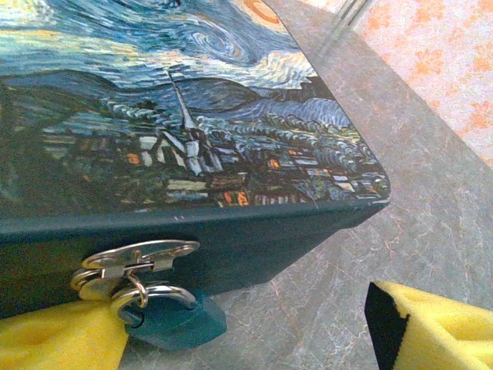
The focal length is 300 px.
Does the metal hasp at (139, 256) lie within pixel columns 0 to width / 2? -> yes
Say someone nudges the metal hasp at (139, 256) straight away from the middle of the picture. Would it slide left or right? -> left
